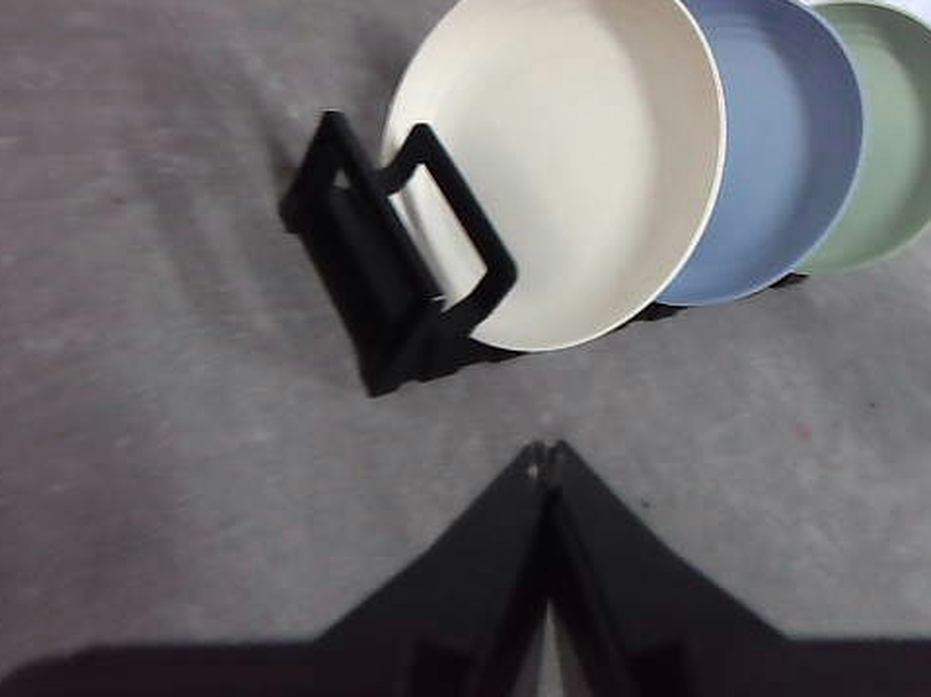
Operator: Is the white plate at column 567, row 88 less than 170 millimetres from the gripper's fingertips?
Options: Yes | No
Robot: No
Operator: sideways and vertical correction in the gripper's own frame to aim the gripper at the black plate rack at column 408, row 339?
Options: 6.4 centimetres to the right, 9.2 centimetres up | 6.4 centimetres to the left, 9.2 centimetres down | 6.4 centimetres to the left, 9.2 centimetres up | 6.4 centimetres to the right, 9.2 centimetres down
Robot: 6.4 centimetres to the left, 9.2 centimetres down
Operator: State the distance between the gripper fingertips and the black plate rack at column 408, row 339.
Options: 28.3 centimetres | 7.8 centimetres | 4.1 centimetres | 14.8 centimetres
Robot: 28.3 centimetres
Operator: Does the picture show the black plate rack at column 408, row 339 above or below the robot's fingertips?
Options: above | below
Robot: above
